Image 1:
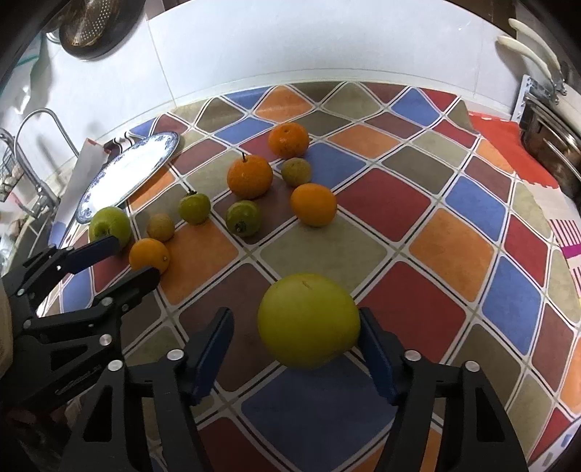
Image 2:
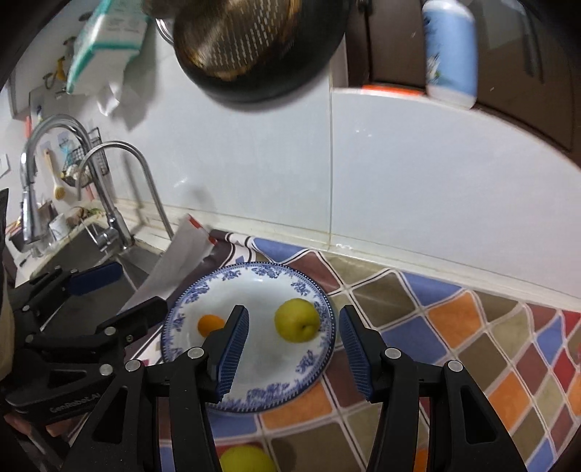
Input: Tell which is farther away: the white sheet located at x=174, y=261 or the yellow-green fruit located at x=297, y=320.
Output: The white sheet.
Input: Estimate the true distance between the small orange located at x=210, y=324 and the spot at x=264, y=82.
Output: 277 millimetres.
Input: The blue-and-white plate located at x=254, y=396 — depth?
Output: 186 millimetres.
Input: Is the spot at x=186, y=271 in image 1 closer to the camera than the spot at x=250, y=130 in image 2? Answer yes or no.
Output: Yes.
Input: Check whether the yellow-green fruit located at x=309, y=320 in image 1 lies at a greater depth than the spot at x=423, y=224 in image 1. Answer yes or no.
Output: No.
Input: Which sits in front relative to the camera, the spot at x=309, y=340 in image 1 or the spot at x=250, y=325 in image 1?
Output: The spot at x=309, y=340 in image 1.
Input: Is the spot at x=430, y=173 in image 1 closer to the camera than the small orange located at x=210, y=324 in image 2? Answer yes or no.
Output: Yes.
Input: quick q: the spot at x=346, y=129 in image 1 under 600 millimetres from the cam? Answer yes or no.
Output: Yes.
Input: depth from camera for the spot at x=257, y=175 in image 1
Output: 177 millimetres.
